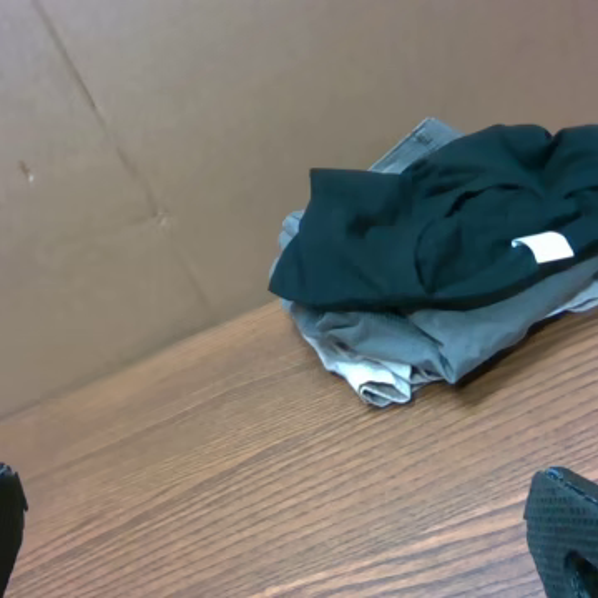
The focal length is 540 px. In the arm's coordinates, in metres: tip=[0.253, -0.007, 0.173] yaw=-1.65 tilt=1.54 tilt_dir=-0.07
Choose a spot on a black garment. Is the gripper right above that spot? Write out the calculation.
Black garment: at (402, 241)
Where the gripper would land: below the picture
Offset right in the picture ≈ 0.057 m
Offset up in the picture ≈ 0.297 m
Picture right, in the arm's axes = (cos(yaw), sin(yaw)) = (cos(-1.65), sin(-1.65)) = (-0.079, -0.997)
Picture up, in the arm's axes = (-sin(yaw), cos(yaw)) = (0.997, -0.079)
Move = offset right · picture right + offset up · picture up = 0.057 · (-0.079, -0.997) + 0.297 · (0.997, -0.079) = (0.292, -0.080) m
Goal = tip + move = (0.253, -0.007) + (0.292, -0.080) = (0.545, -0.087) m
Distance to move = √(0.292² + (-0.080)²) = 0.303 m
Lined up (within 0.02 m)? 0.303 ≥ 0.02, so no
